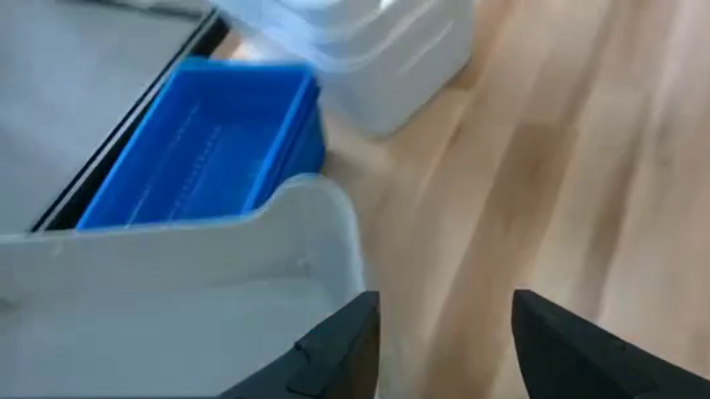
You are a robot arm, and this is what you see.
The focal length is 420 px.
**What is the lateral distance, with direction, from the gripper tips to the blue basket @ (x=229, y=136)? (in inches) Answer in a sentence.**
Relative to the jaws, the side-to-side position of the blue basket @ (x=229, y=136) is 7 inches to the left.

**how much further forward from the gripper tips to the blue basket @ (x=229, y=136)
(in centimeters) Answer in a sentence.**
Along the gripper's pointing direction, the blue basket @ (x=229, y=136) lies ahead of the fingertips by 26 centimeters.

